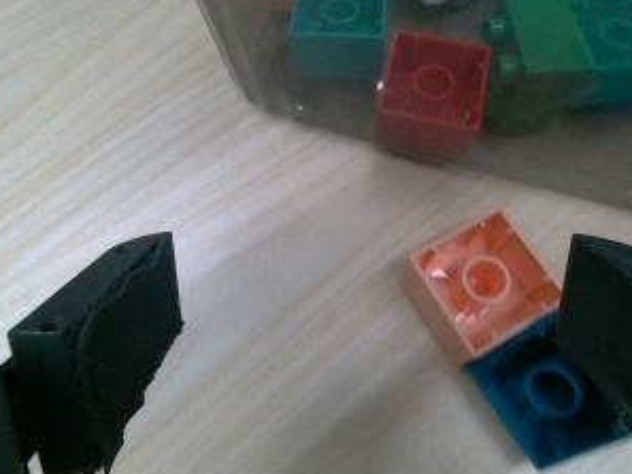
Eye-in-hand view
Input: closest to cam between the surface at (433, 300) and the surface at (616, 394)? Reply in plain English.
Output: The surface at (616, 394) is nearer.
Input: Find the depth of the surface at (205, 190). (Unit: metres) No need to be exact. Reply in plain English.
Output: Approximately 0.16 meters.
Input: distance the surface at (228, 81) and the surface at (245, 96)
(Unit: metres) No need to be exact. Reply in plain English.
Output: I get 0.02 meters.
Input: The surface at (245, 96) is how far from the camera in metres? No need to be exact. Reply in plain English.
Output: Approximately 0.17 meters.
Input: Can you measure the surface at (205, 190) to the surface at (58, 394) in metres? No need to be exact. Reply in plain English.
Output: 0.11 meters
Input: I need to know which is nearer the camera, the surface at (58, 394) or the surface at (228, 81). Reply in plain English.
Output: That would be the surface at (58, 394).
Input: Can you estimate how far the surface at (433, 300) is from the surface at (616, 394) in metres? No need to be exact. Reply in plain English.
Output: That's roughly 0.05 meters.
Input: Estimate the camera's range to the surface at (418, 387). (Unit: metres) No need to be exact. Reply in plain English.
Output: Roughly 0.14 meters from the viewpoint.
